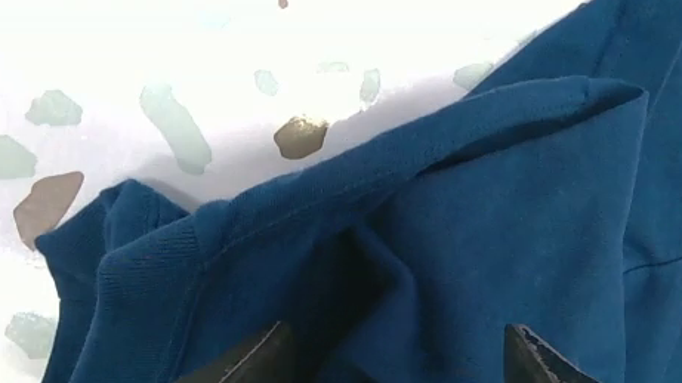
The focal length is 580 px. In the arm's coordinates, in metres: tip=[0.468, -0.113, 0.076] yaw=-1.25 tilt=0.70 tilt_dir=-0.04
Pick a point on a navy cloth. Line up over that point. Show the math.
Navy cloth: pixel (542, 204)
Going straight down, the gripper lands at: (367, 295)
Error right in the picture ≈ 0.053 m
Error up in the picture ≈ 0.029 m
Picture right, in the arm's axes = (cos(yaw), sin(yaw)) = (cos(-1.25), sin(-1.25)) = (0.315, -0.949)
Picture up, in the arm's axes = (-sin(yaw), cos(yaw)) = (0.949, 0.315)
Move = error right * picture right + error up * picture up = 0.053 * (0.315, -0.949) + 0.029 * (0.949, 0.315) = (0.044, -0.041) m
Goal = tip + move = (0.468, -0.113) + (0.044, -0.041) = (0.512, -0.154) m
Length of the move = sqrt(0.044^2 + (-0.041)^2) = 0.060 m
Lined up before moving (within 0.02 m)? 0.060 >= 0.02, so no
